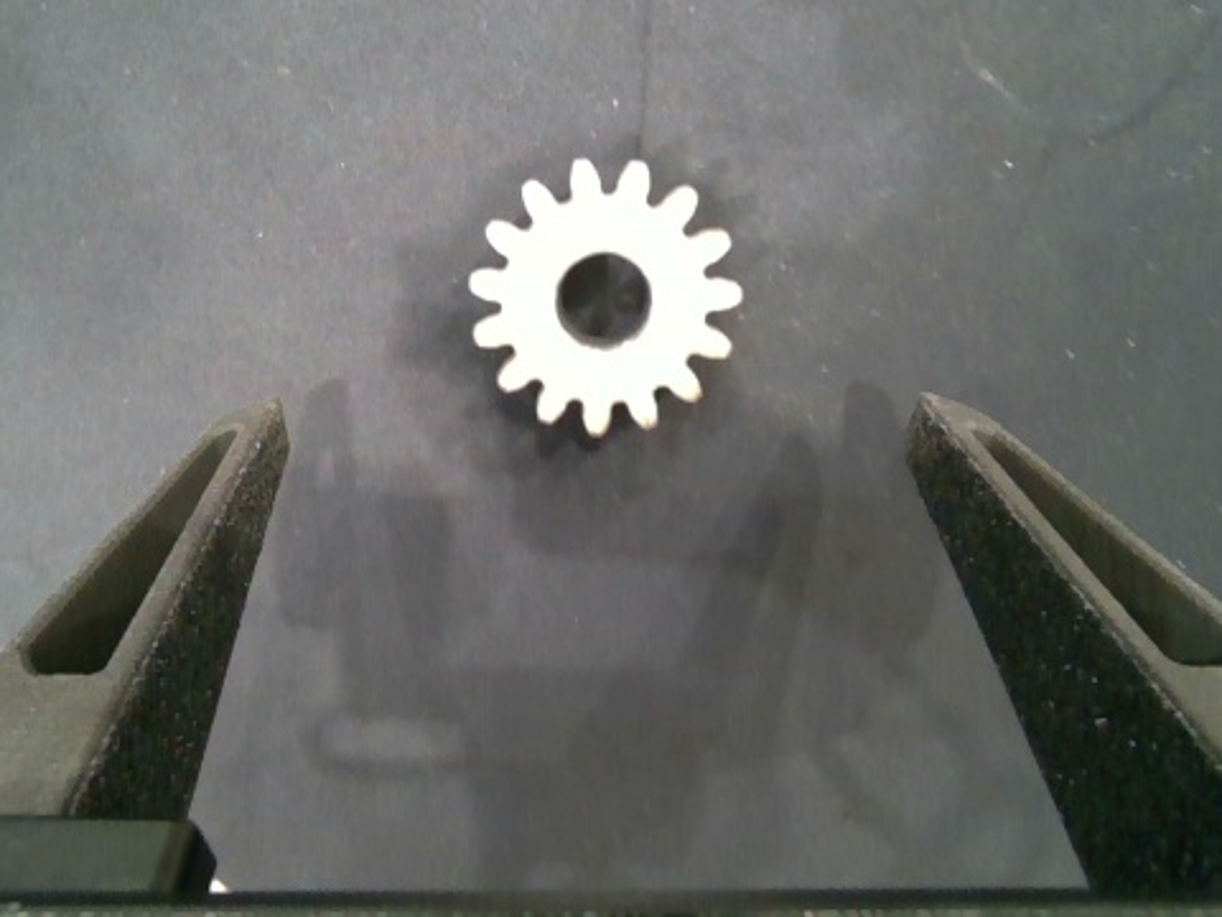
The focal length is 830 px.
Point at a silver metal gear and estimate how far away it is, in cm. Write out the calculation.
Pixel: (602, 373)
Edge pixels: (538, 381), (691, 190)
Span in the image = √((691 - 538)² + (381 - 190)²) = 245 px
Actual span ≈ 3.6 cm
Depth = focal length · actual span / span in the image = 830 · 3.6 / 245 = 12.2 cm
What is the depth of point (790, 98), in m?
0.140
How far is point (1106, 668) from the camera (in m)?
0.080
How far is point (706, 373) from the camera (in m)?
0.152
